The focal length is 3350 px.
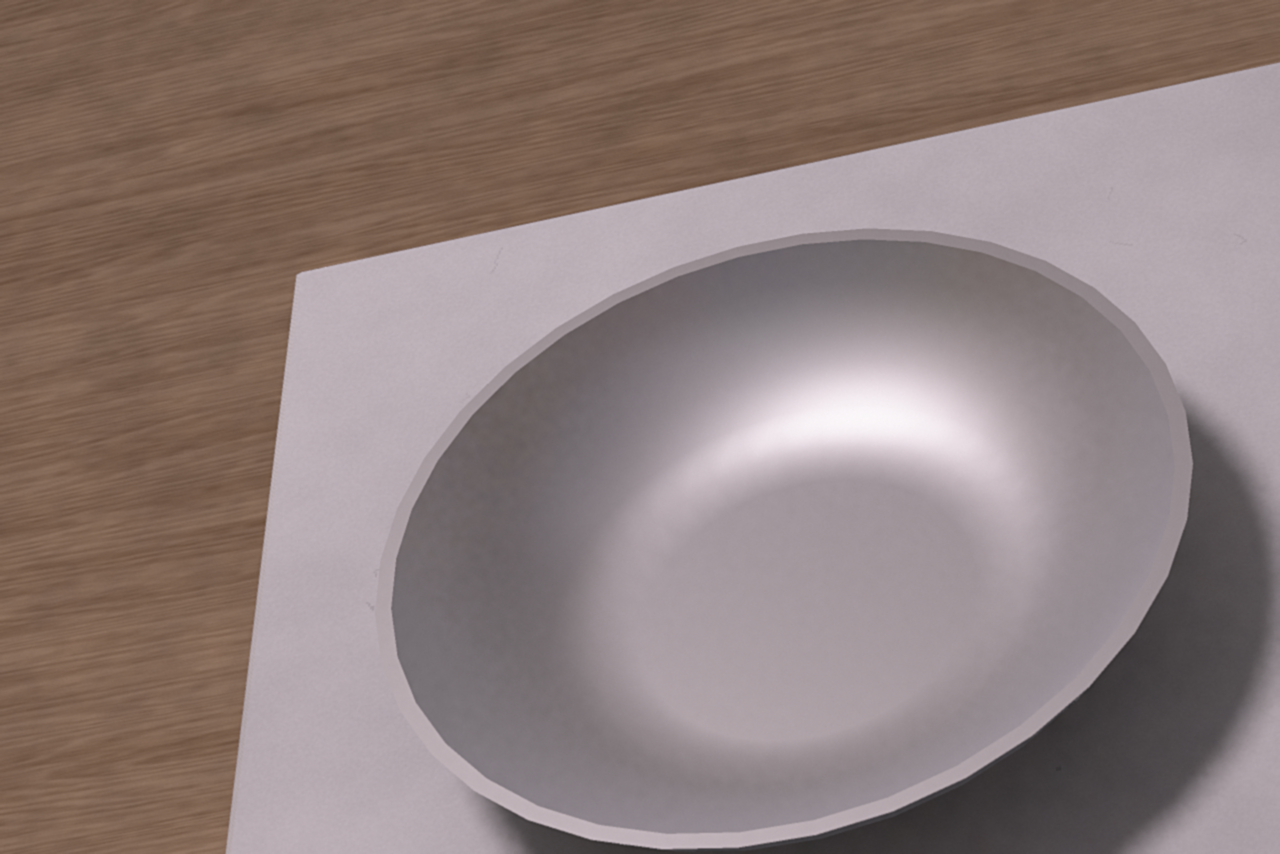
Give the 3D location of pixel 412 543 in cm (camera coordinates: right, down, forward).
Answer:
(-4.1, 2.1, 60.3)

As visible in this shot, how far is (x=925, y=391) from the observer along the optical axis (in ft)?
2.032

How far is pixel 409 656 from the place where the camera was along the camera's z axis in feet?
1.915

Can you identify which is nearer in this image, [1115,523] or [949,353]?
[1115,523]

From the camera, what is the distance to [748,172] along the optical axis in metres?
2.158

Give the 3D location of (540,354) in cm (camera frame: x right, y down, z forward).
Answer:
(-1.9, -1.4, 62.8)

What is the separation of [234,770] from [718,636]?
1340 millimetres

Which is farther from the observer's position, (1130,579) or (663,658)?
(663,658)

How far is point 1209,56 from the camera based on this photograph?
2112 millimetres

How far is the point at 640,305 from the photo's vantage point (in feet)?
2.074

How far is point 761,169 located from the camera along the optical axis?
2.157 meters

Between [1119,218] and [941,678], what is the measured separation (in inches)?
4.76

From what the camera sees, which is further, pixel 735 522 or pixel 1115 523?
pixel 735 522

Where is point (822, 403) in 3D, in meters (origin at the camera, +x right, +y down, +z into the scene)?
(0.034, -0.004, 0.627)

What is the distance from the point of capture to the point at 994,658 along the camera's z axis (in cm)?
57.5

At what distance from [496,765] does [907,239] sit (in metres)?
0.130

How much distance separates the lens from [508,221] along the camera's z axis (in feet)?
7.189

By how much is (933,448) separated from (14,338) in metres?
1.704

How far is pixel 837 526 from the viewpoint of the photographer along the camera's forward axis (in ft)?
1.995

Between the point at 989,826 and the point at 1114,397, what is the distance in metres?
0.083

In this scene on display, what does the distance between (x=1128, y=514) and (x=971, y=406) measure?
0.050 m
